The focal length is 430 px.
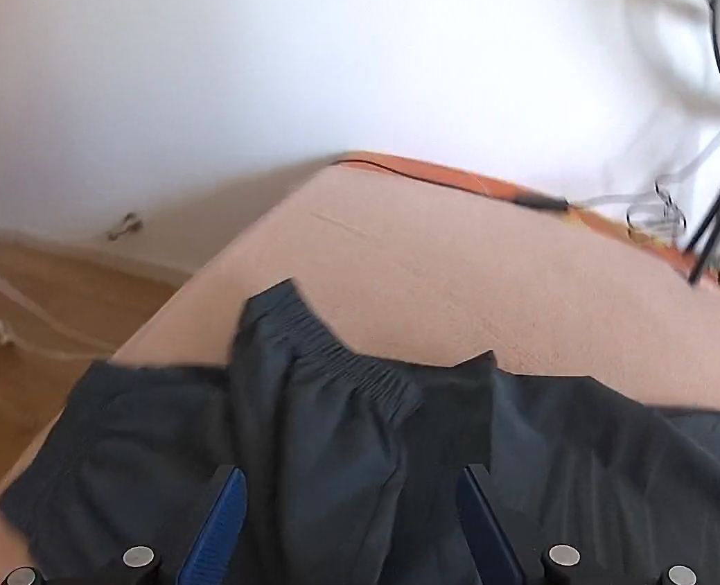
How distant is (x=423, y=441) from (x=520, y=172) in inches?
17.72

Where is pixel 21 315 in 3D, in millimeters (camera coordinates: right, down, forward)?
(-695, 13, 679)

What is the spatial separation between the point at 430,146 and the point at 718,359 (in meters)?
0.425

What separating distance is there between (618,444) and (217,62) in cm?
64.3

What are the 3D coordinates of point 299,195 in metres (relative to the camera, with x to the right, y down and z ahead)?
(-0.060, -0.099, 0.420)

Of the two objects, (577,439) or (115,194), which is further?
(115,194)

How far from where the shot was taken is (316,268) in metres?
0.315

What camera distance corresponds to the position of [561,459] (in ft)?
0.607

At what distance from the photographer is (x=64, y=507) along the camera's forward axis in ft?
0.475

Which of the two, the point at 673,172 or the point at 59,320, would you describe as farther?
the point at 59,320

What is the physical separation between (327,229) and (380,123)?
0.255 m

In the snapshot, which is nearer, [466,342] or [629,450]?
[629,450]

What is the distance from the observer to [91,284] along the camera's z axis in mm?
777

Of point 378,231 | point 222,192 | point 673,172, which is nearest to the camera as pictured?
point 378,231

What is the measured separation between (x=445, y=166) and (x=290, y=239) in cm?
29.5

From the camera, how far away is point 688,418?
214 mm

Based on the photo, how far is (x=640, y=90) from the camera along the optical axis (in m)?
0.414

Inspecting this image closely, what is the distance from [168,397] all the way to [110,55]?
25.92 inches

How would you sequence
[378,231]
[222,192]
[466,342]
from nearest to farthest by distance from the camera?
[466,342] < [378,231] < [222,192]

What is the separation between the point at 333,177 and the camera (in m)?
0.467

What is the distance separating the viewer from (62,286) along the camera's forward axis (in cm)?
76.0

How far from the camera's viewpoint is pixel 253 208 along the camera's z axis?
659mm

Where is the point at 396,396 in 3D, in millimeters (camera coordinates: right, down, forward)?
(18, 51, 207)
